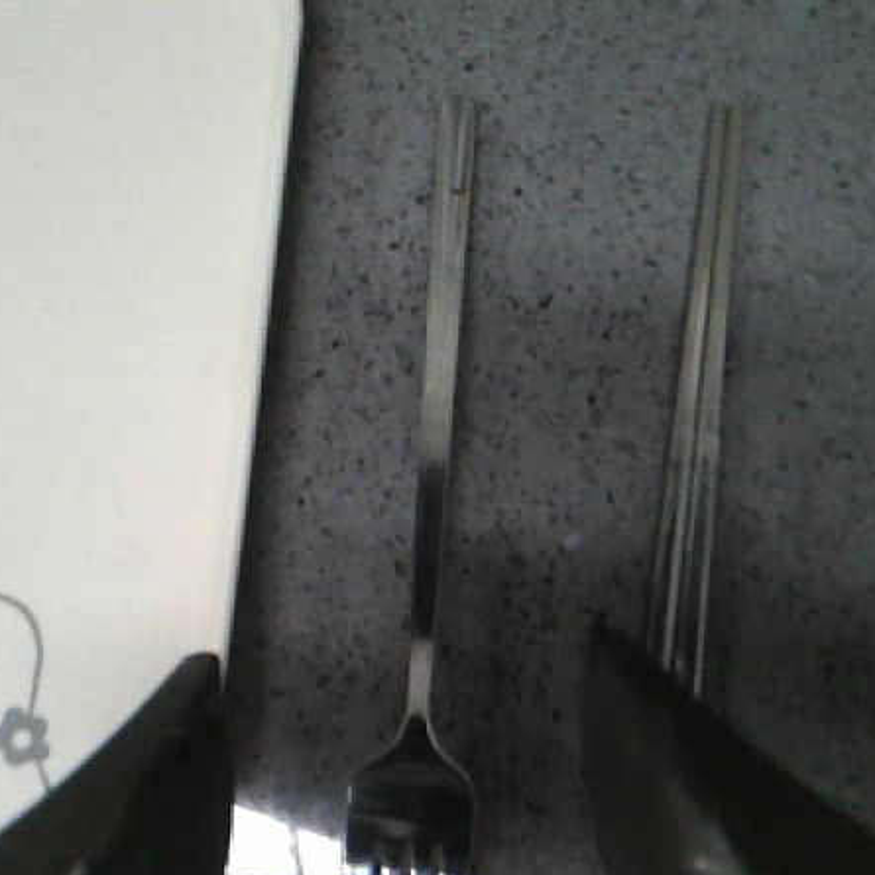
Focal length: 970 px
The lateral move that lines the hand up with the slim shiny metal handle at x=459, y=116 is 0.5 inches to the right.
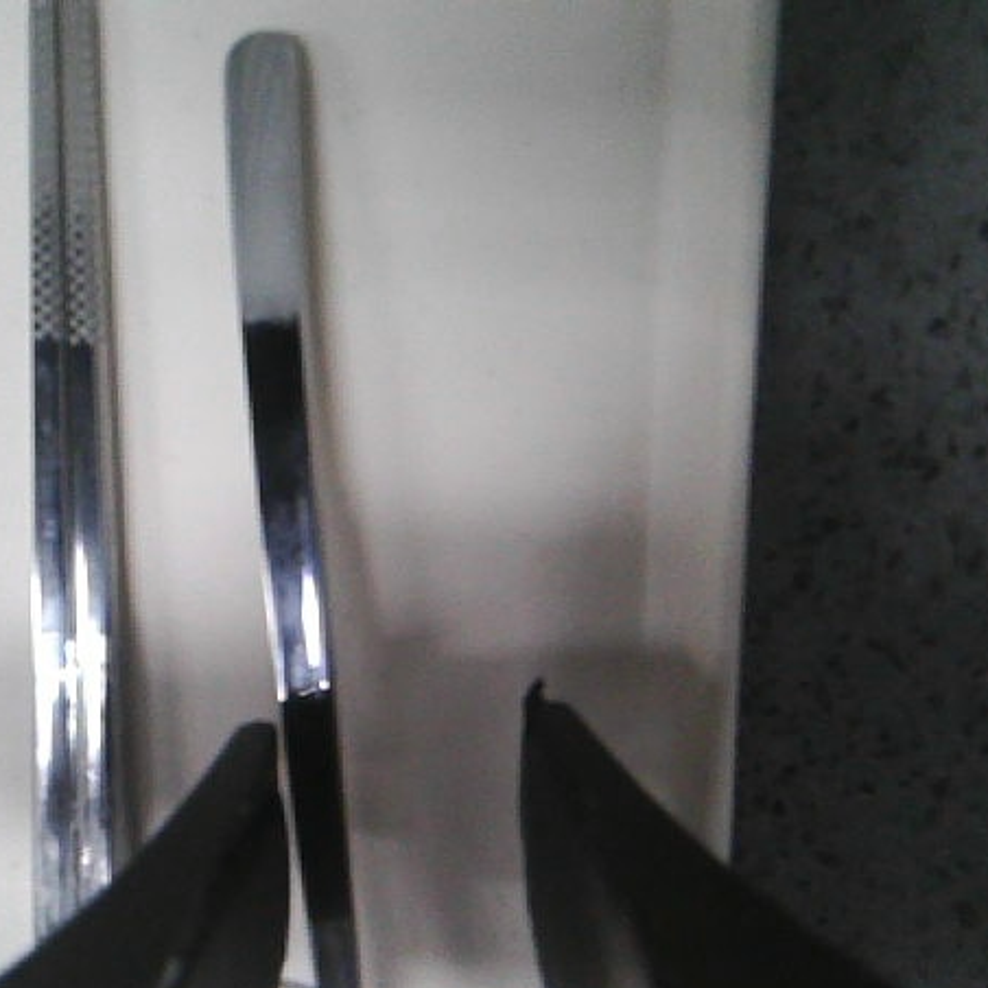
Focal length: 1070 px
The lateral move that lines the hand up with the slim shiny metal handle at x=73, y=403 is 1.6 inches to the left.
